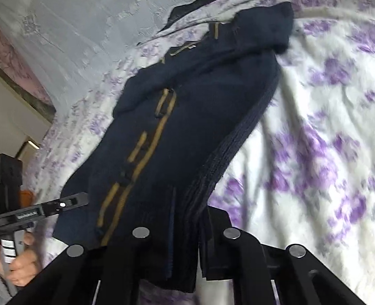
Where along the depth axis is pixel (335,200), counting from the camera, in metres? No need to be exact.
0.11 metres
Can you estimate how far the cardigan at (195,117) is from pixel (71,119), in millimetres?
801 millimetres
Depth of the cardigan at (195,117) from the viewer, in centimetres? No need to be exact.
24 centimetres
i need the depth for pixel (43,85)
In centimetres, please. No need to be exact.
101 centimetres
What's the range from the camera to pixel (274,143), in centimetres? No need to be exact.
16 centimetres
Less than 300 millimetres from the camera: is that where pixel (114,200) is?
yep
